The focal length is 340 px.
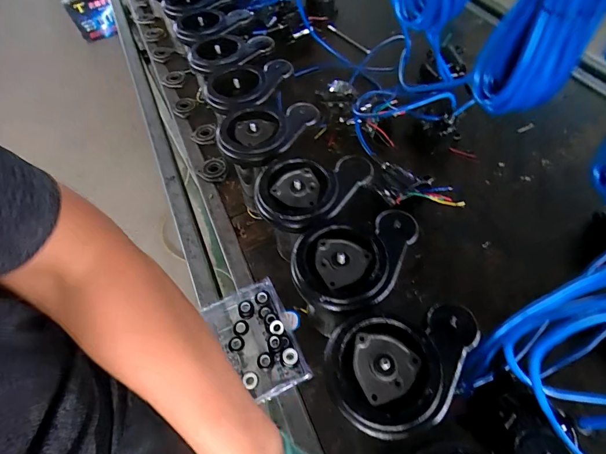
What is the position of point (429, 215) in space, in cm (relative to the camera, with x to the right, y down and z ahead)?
(23.6, -2.2, 63.4)

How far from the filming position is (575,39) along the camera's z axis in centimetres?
24.5

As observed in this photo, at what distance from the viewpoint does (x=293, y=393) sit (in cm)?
49.7

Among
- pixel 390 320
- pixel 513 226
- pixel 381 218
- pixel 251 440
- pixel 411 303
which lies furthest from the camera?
pixel 513 226

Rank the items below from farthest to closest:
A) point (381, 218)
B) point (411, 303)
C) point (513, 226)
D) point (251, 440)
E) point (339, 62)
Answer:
point (339, 62)
point (513, 226)
point (411, 303)
point (381, 218)
point (251, 440)

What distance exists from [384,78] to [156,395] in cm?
84.3

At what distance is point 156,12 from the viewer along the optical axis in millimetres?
1038

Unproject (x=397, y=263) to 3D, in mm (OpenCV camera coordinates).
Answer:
(113, 43, 405)

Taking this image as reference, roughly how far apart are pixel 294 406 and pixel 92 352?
313 millimetres

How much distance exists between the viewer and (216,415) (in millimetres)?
285

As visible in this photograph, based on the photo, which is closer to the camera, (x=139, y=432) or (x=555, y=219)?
(x=139, y=432)

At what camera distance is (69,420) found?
28.1 cm

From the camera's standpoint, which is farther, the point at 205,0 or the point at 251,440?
the point at 205,0

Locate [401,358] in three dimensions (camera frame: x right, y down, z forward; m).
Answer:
(0.102, 0.136, 0.351)

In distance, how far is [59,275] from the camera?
0.248 metres

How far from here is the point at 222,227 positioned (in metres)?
0.665

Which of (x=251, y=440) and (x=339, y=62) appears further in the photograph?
(x=339, y=62)

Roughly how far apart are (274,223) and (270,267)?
17.6cm

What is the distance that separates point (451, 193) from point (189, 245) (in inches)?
19.72

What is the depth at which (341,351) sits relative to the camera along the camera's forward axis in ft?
1.142

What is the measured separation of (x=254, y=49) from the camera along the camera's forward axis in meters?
0.687

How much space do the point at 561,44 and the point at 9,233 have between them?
399 mm

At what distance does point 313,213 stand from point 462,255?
0.313 meters
